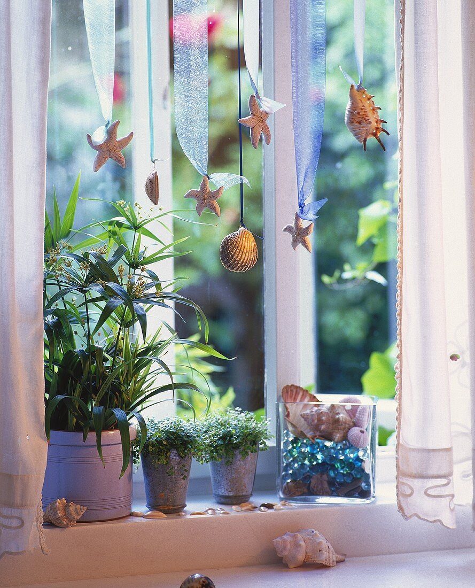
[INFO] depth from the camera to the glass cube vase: 1.28 m
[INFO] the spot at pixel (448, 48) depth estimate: 1.27 m
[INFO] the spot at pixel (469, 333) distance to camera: 1.23 m
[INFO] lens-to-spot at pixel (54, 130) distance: 1.33 m
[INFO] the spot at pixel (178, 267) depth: 1.39 m
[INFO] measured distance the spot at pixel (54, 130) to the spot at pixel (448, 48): 0.54 m
